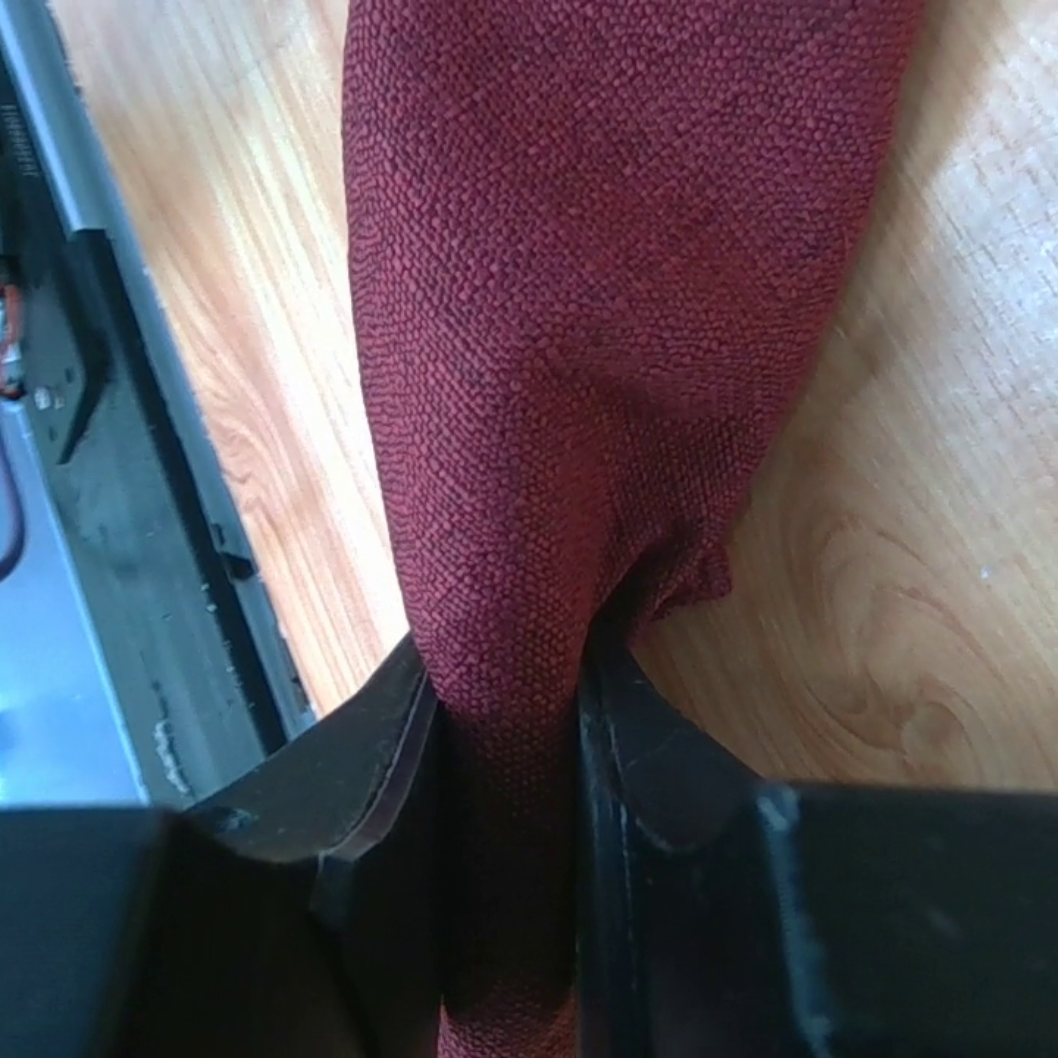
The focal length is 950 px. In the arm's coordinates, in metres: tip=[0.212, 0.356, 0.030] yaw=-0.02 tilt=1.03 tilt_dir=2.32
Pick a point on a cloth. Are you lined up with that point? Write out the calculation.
Cloth: at (597, 287)
Where the gripper would land if lowered vertically: (590, 610)
Gap right in the picture ~ 0.035 m
Gap up in the picture ~ 0.052 m
Picture right, in the arm's axes = (cos(yaw), sin(yaw)) = (cos(-0.02), sin(-0.02)) = (1.000, -0.020)
Picture up, in the arm's axes = (-sin(yaw), cos(yaw)) = (0.020, 1.000)
Move = gap right * picture right + gap up * picture up = 0.035 * (1.000, -0.020) + 0.052 * (0.020, 1.000) = (0.036, 0.051) m
New position = tip + move = (0.212, 0.356) + (0.036, 0.051) = (0.248, 0.407) m
Length of the move = sqrt(0.036**2 + 0.051**2) = 0.062 m
Lined up (within 0.02 m)? 0.062 >= 0.02, so no
